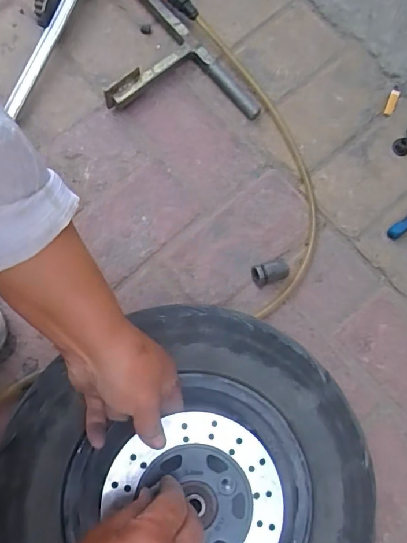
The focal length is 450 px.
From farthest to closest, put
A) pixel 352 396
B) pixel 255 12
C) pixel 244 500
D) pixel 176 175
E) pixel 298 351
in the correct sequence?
pixel 255 12 > pixel 176 175 > pixel 352 396 > pixel 298 351 > pixel 244 500

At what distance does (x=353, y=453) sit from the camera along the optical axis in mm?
415

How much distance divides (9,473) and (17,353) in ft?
0.496

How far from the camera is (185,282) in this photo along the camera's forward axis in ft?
1.740

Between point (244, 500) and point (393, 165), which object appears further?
point (393, 165)

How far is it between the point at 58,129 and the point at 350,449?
49.7 centimetres

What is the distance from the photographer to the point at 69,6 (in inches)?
23.93

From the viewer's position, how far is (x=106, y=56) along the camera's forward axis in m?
0.611

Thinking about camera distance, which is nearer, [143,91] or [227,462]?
[227,462]

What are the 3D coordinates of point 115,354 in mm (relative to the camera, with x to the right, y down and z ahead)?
(-63, 60, 325)

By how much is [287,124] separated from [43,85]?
0.320 metres

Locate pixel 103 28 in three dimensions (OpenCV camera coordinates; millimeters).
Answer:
(-133, -324, 616)

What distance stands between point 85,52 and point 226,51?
0.617 feet

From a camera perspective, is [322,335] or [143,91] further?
[143,91]

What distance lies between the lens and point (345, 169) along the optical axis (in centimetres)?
58.5

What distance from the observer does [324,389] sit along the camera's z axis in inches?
16.82

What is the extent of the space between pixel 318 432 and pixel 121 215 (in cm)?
32.7

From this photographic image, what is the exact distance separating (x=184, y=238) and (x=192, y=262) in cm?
3.2

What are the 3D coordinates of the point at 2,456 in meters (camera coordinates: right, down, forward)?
(-0.176, 0.162, 0.389)

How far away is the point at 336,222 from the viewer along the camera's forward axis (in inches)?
22.30

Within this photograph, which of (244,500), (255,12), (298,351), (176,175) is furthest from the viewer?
(255,12)

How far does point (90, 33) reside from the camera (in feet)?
2.019

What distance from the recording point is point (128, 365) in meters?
0.328
